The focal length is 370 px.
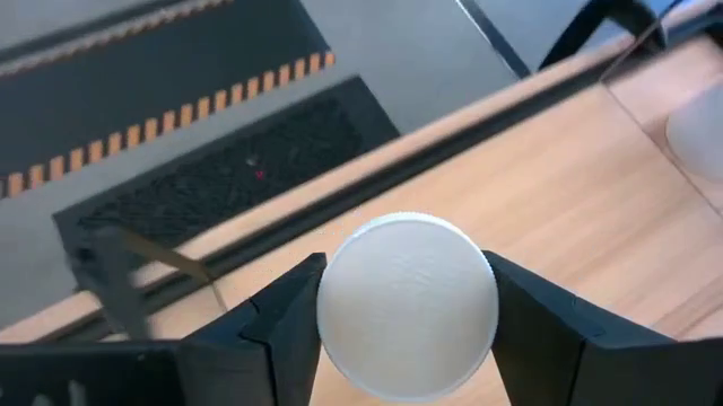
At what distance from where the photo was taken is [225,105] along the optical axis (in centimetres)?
128.8

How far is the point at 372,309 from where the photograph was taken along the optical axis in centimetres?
8.7

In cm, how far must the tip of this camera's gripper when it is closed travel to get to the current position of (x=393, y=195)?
19.6

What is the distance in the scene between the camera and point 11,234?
3.621ft

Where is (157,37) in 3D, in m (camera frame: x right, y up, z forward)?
(-0.782, 0.638, 1.366)

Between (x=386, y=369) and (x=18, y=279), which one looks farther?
(x=18, y=279)

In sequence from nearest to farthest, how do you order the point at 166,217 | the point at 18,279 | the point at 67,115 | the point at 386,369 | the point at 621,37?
the point at 386,369 < the point at 621,37 < the point at 166,217 < the point at 18,279 < the point at 67,115

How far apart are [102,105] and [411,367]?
60.85 inches

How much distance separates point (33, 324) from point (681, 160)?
621mm

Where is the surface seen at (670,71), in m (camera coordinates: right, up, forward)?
(0.352, 0.156, 0.417)

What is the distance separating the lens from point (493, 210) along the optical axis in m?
0.304

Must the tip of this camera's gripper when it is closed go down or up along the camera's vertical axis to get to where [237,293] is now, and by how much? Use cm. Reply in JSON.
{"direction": "down", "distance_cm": 4.6}

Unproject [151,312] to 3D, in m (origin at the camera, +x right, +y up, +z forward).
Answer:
(-0.174, -0.087, 0.297)

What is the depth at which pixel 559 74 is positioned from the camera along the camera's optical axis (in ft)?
1.244

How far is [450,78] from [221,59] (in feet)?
2.814

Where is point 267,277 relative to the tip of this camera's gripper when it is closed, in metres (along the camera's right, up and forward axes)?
(-0.084, -0.035, 0.167)

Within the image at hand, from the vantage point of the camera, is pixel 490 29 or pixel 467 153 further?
pixel 490 29

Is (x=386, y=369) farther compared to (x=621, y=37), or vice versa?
(x=621, y=37)

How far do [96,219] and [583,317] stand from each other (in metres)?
0.722

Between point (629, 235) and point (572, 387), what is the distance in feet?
0.998

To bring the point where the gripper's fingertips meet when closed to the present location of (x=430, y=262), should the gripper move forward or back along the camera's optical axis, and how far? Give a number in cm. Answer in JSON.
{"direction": "back", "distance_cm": 2.3}

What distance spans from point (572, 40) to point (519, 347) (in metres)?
0.501

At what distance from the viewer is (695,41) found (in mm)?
434

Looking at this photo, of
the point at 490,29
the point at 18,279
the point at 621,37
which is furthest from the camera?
the point at 490,29

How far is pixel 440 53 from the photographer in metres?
1.426

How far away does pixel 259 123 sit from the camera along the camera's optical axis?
0.675 metres

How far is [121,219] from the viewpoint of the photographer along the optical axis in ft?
1.978
